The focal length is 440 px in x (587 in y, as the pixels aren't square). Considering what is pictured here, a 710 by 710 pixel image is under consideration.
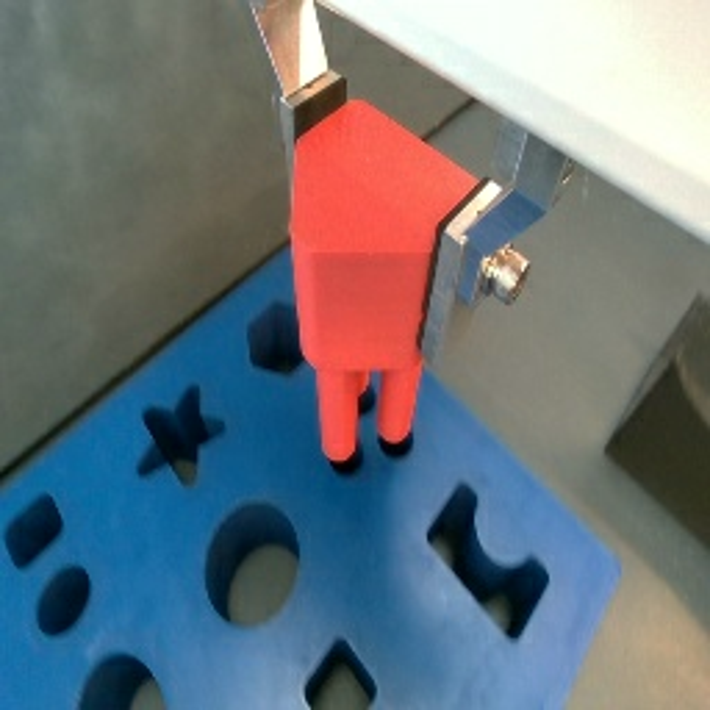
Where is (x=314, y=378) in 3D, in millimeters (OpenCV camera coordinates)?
(-18, 9, 246)

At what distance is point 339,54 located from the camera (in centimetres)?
38.9

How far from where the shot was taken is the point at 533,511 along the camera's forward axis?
8.31 inches

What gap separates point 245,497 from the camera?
0.214m

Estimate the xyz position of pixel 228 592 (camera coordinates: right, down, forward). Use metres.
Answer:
(-0.065, 0.097, 0.239)

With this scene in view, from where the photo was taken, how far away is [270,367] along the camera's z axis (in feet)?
0.988

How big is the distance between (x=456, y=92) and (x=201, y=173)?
0.933 feet

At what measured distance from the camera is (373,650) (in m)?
0.183

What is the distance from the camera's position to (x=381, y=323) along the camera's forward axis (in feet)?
0.438

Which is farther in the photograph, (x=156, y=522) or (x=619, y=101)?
(x=156, y=522)

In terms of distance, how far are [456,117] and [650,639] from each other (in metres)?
0.381

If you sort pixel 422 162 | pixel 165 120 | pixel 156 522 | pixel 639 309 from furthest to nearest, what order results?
pixel 639 309
pixel 165 120
pixel 156 522
pixel 422 162

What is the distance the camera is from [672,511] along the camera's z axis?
0.262 m

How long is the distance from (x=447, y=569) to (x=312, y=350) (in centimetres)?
11.0

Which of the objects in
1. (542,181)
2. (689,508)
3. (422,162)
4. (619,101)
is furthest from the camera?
(689,508)

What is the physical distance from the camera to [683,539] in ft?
0.841

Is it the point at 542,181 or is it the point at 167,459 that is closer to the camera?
the point at 542,181

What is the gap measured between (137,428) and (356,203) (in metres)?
0.168

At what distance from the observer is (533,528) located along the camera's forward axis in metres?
0.207

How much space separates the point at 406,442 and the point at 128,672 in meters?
0.157

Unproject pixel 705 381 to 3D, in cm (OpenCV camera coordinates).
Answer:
(25.0, 1.2, 30.0)

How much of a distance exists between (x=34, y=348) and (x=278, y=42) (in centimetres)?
23.4

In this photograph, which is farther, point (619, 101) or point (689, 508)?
point (689, 508)
